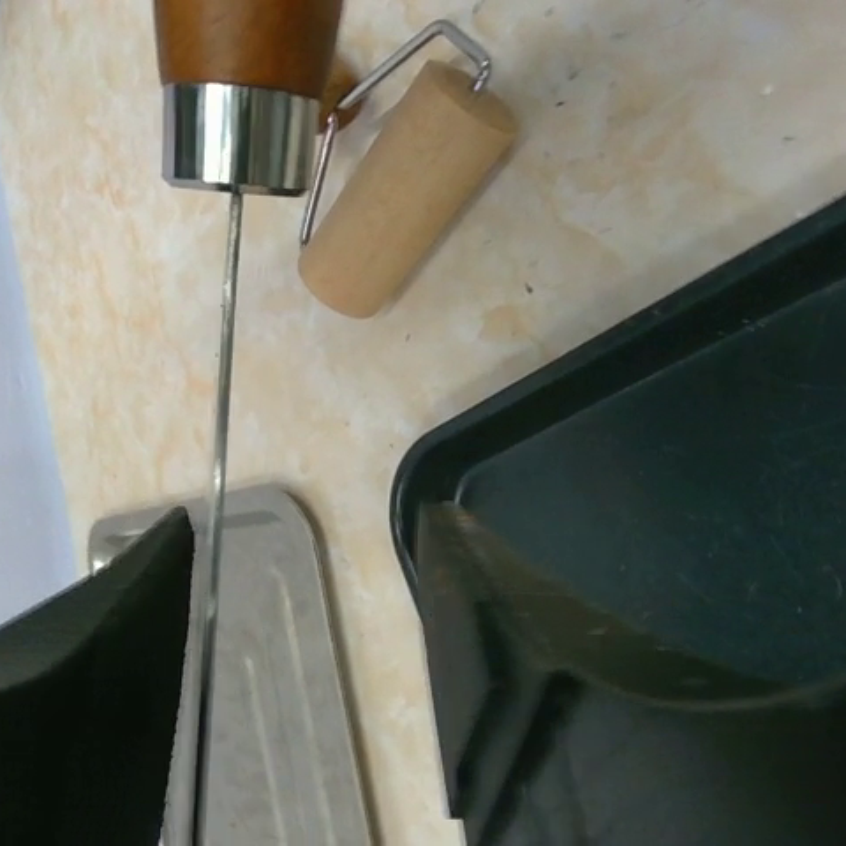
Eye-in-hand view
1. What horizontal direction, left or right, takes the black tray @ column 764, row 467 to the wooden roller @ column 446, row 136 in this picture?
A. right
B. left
B.
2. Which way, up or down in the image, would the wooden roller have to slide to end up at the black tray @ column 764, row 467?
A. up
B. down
B.
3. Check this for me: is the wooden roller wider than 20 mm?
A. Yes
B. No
A.
